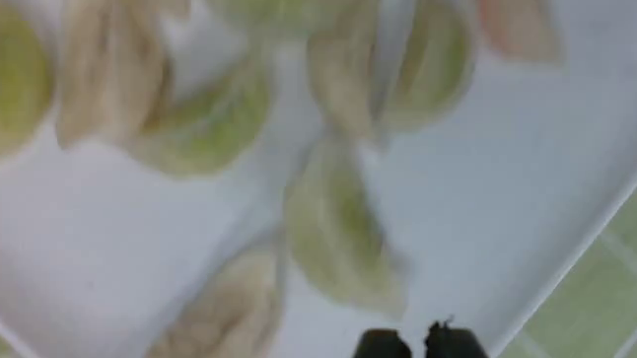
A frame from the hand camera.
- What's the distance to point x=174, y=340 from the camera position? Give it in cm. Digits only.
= 29.8
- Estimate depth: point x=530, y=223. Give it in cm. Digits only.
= 31.3
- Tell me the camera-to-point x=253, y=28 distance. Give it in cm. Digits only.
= 28.1
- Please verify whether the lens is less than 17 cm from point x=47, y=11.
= No
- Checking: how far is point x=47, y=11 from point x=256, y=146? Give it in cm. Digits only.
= 7.8
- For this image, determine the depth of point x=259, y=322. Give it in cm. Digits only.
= 30.1
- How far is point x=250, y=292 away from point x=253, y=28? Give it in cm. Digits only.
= 8.7
